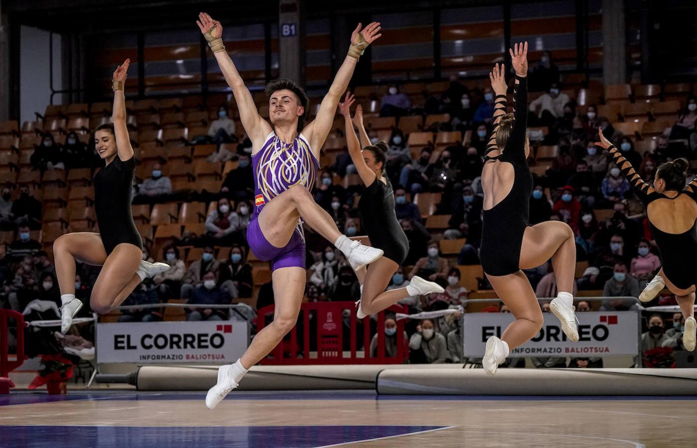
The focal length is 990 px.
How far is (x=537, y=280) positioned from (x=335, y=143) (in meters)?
6.67

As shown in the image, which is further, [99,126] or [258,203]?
[99,126]

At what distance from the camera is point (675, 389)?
34.3 ft

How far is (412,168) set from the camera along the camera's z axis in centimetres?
1723

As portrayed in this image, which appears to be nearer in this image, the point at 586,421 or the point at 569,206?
the point at 586,421

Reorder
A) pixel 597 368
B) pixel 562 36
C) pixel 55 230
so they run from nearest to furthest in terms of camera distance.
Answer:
pixel 597 368
pixel 55 230
pixel 562 36

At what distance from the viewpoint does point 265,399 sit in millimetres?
10719

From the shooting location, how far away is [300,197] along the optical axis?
20.4ft

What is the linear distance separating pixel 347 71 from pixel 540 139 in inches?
465

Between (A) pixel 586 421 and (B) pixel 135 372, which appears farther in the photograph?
(B) pixel 135 372

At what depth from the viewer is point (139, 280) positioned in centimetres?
802

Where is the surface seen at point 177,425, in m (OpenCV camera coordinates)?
(-1.27, 1.50, 7.39)

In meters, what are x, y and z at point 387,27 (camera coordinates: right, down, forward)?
(0.92, -4.70, 23.66)

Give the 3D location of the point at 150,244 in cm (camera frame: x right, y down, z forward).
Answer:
(-354, 37, 1775)

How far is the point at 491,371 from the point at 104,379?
7.28 m

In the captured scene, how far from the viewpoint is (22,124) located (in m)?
23.8

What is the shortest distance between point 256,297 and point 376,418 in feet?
27.0

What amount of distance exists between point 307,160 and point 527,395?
207 inches

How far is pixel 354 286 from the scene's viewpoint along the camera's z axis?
555 inches

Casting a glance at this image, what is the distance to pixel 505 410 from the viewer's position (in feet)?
28.2

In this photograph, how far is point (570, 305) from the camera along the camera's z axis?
6.77 m

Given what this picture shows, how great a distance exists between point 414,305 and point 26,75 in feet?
48.0

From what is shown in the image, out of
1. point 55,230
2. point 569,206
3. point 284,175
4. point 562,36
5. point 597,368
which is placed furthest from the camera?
point 562,36
